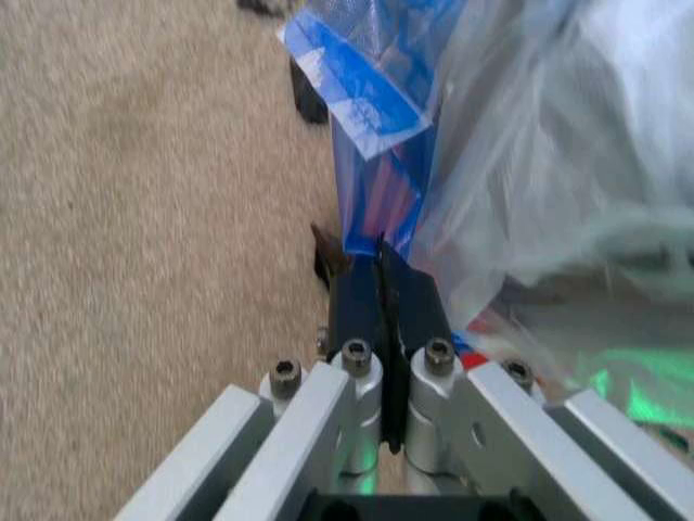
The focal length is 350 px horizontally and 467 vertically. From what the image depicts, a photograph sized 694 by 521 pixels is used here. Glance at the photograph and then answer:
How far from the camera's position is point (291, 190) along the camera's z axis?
0.334m

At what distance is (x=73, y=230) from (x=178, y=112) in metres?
0.114

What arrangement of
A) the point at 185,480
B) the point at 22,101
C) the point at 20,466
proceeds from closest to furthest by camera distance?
the point at 185,480
the point at 20,466
the point at 22,101

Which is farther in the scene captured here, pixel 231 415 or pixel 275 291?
pixel 275 291

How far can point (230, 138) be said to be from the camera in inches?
12.95

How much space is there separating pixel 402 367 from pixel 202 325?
0.235 metres

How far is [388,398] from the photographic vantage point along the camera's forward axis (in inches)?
3.87

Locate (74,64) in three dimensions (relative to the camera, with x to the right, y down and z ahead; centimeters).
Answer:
(-23.9, -13.0, 30.6)

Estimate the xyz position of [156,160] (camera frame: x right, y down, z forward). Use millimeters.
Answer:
(-166, -67, 307)

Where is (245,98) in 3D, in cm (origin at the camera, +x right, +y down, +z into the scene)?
(-9.8, -12.0, 34.3)

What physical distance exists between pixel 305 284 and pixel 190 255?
0.099 m

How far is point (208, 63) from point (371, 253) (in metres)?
0.288

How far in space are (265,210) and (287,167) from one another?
0.040 m

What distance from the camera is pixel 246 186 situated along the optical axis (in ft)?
1.060

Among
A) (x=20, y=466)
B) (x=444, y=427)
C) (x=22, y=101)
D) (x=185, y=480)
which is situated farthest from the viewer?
(x=22, y=101)

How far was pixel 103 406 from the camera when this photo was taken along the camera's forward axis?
25.5 cm

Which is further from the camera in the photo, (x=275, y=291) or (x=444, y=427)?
(x=275, y=291)

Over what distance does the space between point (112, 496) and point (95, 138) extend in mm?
214

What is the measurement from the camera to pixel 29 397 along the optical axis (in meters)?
0.246

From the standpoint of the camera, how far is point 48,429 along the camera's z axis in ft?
0.800

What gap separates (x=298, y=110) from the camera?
13.93 inches

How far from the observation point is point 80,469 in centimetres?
24.3

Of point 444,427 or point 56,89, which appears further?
point 56,89
